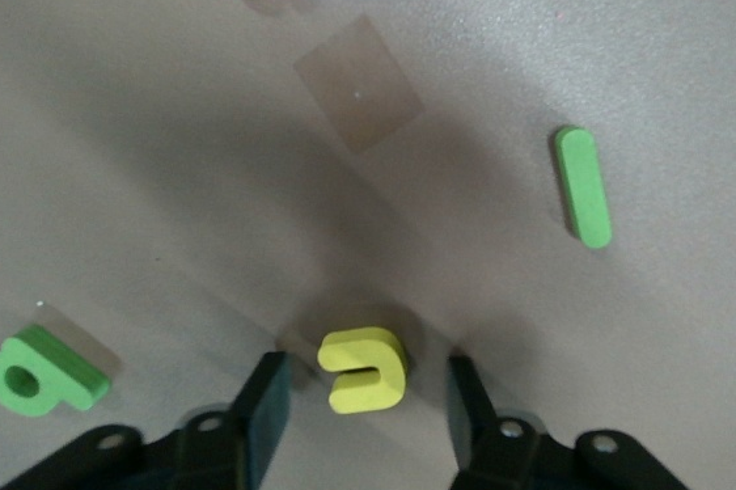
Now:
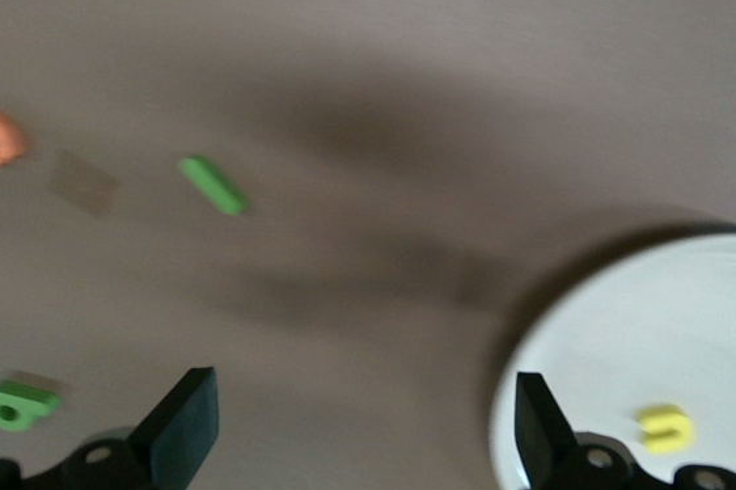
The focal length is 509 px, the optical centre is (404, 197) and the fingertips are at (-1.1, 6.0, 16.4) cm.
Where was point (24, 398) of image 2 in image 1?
[55, 366]
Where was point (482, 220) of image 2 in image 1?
out of view
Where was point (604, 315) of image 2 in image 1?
out of view
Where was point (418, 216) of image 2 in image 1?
out of view
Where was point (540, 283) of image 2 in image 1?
out of view
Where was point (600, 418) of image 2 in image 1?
out of view
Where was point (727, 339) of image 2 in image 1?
out of view
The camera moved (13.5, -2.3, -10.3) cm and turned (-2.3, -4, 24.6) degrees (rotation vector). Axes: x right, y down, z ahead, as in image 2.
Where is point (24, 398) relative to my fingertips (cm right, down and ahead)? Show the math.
Match in image 1: (55, 366)
Lens distortion: small
Corrected for the turn = (55, 366) rotated by (2.3, 4, -24.6) degrees = (200, 453)
Parallax in x = 200 - 24 = 176 px
Pixels from centre = 200 - 404 = -204 px
Depth = (focal length * move right - pixels from centre * move ahead) / parallax = (509 * 13.5 - (-204) * (-10.3)) / 176 = (6871.5 - 2101.2) / 176 = 4770.3 / 176 = 27.1 cm
Right of the camera ~ -20.5 cm
Down from the camera ~ 10.9 cm
Offset = (right, down, depth) - fingertips = (-20.5, 10.9, 27.1) - (-1.1, 6.0, 16.4) = (-19.4, 4.9, 10.7) cm
Between the fingers? no
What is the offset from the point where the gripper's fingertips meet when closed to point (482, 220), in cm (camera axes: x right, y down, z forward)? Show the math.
Match in image 1: out of view, so can't triangulate
Depth ~ 23.6 cm
Right of the camera = (x - centre x) * depth / focal length = (482 - 404) * 23.6 / 509 = 3.6 cm
Down from the camera = (y - centre y) * depth / focal length = (220 - 197) * 23.6 / 509 = 1.1 cm
Offset = (right, down, depth) - fingertips = (3.6, 1.1, 23.6) - (-1.1, 6.0, 16.4) = (4.7, -4.9, 7.2) cm
Between the fingers? no
